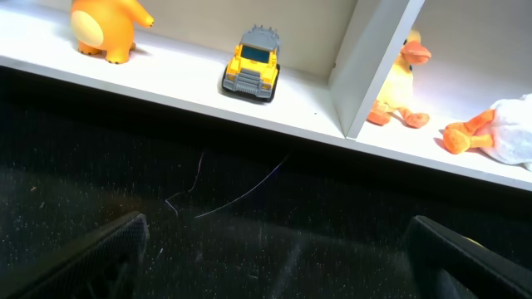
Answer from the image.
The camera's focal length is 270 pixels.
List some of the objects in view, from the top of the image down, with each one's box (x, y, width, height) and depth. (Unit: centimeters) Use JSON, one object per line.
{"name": "orange dinosaur figurine", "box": [71, 0, 83, 64], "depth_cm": 29.3}
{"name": "yellow toy truck", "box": [222, 25, 58, 77], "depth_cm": 29.5}
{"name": "yellow duck plush", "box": [367, 30, 64, 98], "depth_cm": 34.5}
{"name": "white plush toy", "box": [444, 94, 88, 77], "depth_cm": 31.6}

